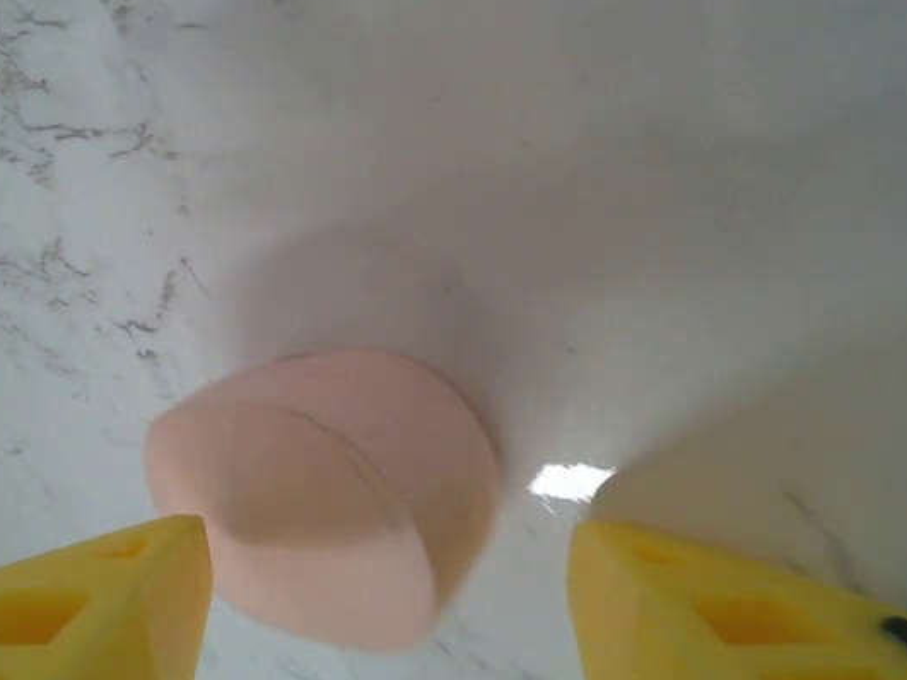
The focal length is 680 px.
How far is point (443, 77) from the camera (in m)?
0.08
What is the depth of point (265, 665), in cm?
16.8
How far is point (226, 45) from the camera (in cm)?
10.2
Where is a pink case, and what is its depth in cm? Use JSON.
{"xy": [325, 492], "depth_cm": 8.4}
